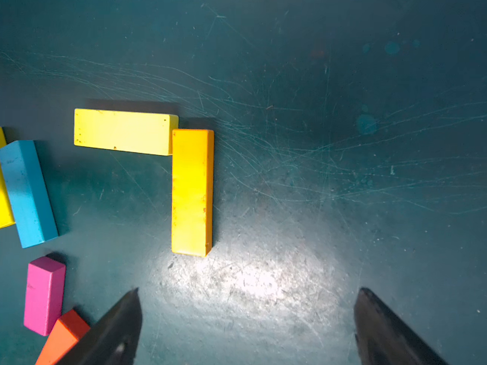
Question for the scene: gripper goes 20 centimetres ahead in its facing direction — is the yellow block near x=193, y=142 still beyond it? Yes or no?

no

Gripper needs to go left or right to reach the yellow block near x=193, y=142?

left

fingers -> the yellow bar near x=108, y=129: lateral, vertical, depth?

left: 10.7 centimetres, up: 2.5 centimetres, forward: 13.0 centimetres

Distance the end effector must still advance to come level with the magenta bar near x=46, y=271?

approximately 10.2 centimetres

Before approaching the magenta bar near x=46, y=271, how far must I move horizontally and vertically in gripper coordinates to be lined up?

left: 17.9 centimetres, down: 9.1 centimetres

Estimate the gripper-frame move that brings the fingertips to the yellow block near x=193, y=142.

left: 3.6 centimetres, up: 2.3 centimetres, forward: 11.0 centimetres

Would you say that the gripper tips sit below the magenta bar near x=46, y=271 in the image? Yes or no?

yes

